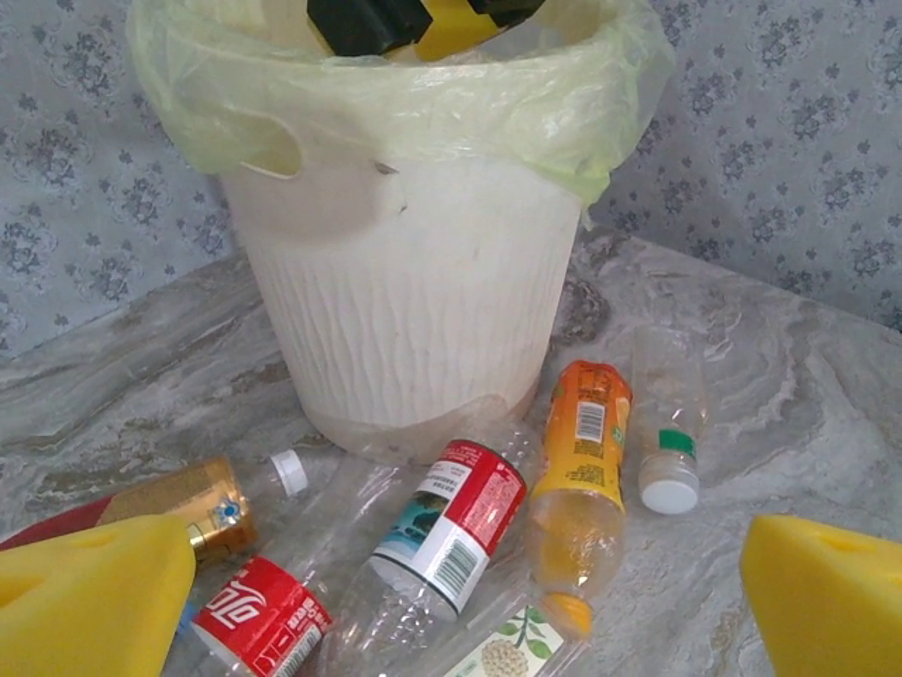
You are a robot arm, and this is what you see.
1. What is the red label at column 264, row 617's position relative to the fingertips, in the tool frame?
Travel 4.1 inches to the left, 7.3 inches down and 5.0 inches forward.
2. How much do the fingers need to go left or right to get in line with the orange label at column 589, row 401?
Best guess: 3.6 inches to the right.
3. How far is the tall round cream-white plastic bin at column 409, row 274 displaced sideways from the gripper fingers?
1.2 inches to the left, roughly.
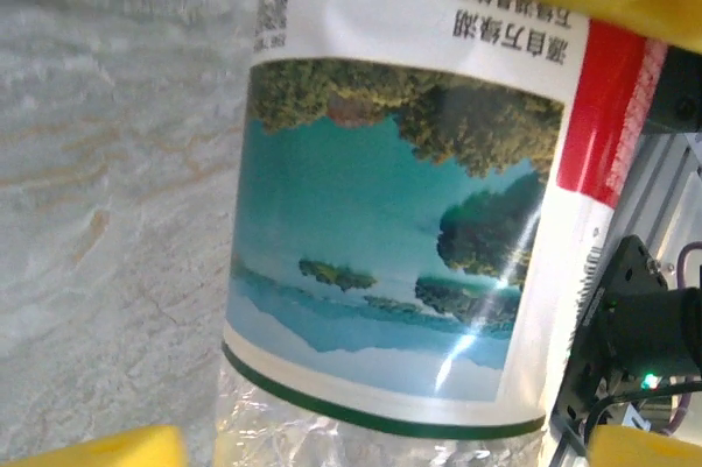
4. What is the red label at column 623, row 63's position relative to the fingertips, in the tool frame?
Travel 1.3 inches to the right, 2.8 inches up and 0.0 inches forward.
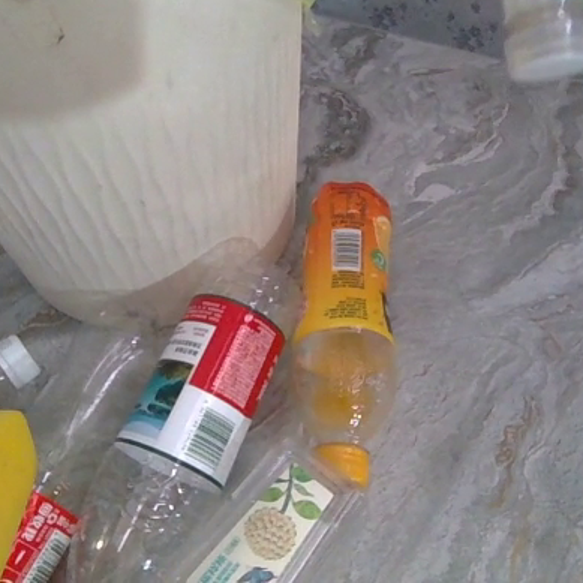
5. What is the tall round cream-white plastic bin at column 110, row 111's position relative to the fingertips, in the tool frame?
Travel 3.8 inches to the left, 0.1 inches up and 7.5 inches forward.
